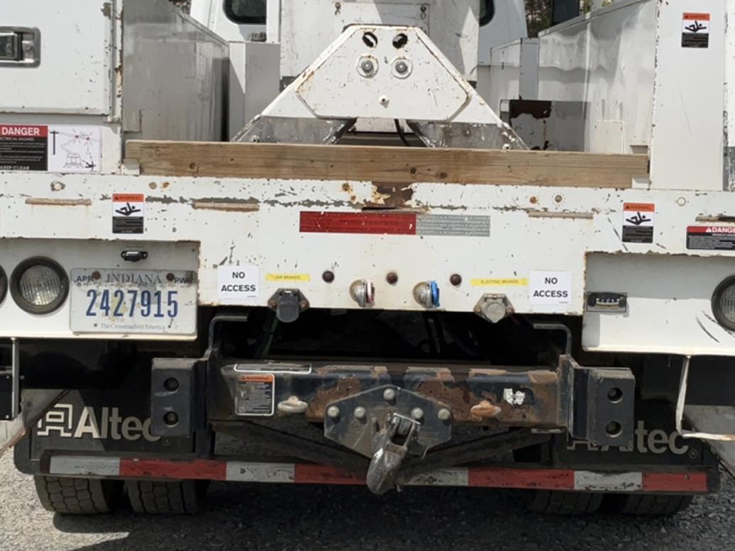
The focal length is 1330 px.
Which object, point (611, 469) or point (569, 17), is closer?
point (611, 469)

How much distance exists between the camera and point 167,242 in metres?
3.41

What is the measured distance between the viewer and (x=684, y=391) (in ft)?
11.8

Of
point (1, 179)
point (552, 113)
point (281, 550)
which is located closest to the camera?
point (1, 179)

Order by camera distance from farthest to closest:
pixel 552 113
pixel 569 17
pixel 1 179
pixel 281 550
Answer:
pixel 569 17 → pixel 552 113 → pixel 281 550 → pixel 1 179

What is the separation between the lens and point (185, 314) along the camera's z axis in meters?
3.47

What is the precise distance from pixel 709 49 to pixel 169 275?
1746 mm

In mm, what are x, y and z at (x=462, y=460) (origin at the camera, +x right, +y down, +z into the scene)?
(261, 506, 3686)

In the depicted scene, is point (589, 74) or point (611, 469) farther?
point (589, 74)

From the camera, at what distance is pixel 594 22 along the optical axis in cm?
489

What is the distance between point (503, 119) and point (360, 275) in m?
2.81

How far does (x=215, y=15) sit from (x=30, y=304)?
4.13 metres

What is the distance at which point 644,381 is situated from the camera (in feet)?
12.2

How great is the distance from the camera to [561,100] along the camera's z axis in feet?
18.2

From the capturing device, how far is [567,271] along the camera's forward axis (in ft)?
11.2

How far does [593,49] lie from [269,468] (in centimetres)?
208

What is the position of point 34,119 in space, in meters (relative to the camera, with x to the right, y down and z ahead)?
(-0.97, -0.45, 3.86)

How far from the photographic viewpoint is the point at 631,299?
3.48m

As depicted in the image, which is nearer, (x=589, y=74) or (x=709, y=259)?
(x=709, y=259)

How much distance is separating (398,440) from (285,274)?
0.51m

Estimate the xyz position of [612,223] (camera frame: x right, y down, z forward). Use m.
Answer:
(0.62, -0.13, 3.39)

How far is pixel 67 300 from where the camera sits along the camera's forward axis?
3.49 metres

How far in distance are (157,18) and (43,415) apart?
4.50ft
